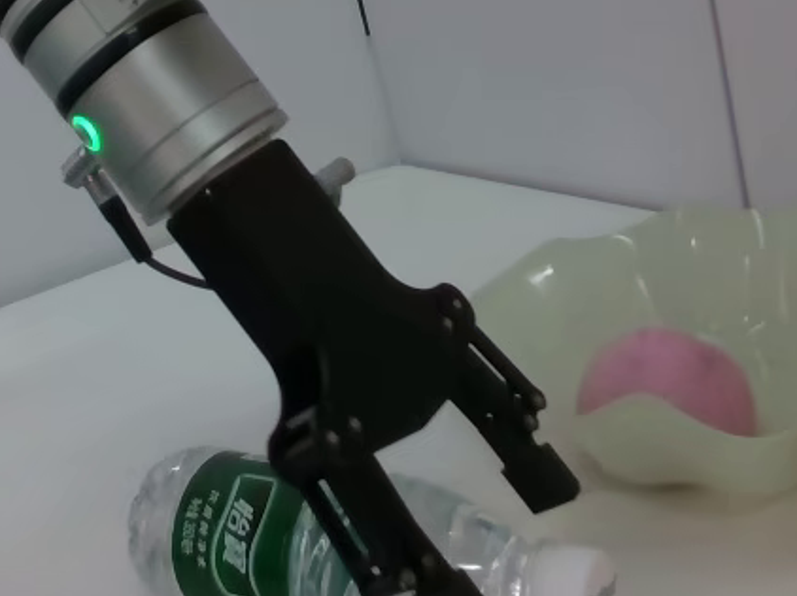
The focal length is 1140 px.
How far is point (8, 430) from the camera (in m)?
0.676
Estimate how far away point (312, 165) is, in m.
1.023
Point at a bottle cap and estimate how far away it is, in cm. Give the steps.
Pixel: (569, 578)
Edge pixels: (529, 579), (616, 579)
Size in the image = 616 - 529 = 87 px
Actual size ≈ 2.6 cm
Distance from the camera = focal length · actual size / size in the image = 1140 · 2.6 / 87 = 34.1 cm
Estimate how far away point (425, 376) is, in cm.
32.0
